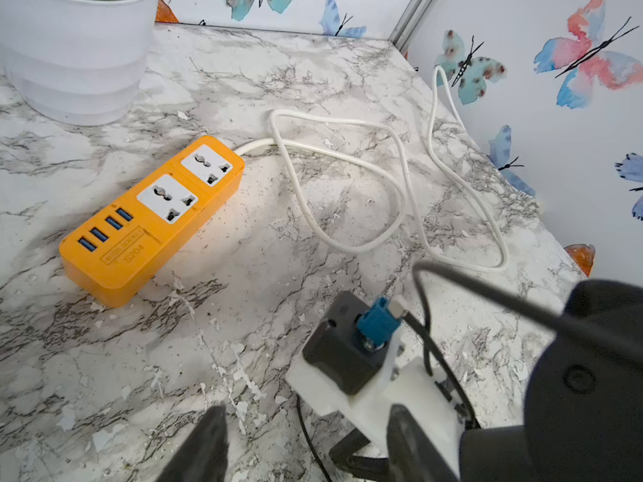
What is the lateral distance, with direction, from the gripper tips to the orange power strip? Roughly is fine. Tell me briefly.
Just about 124 mm to the left.
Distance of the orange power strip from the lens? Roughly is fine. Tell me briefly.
Its depth is about 223 mm.
